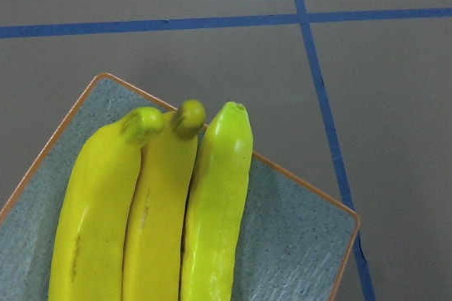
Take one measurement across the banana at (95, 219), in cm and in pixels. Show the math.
Real size ≈ 3.9 cm
Endpoints: (61, 212), (125, 226)
Size in pixels = √((125 − 61)² + (226 − 212)²) = 66 px
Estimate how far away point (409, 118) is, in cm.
37.5
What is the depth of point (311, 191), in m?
0.27
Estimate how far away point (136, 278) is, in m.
0.22
